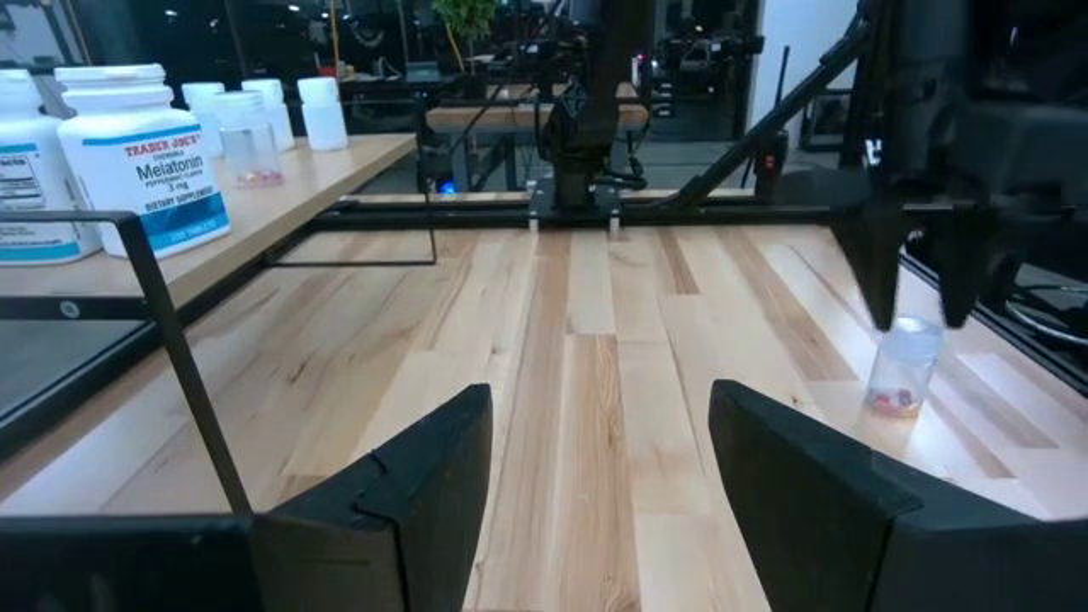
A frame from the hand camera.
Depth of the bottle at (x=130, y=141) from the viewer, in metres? 0.242 metres
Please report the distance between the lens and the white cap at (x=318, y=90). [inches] 19.2 inches
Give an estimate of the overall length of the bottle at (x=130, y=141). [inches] 3.4 inches
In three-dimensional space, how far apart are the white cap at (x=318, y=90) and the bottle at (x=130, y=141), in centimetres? 27.5 centimetres
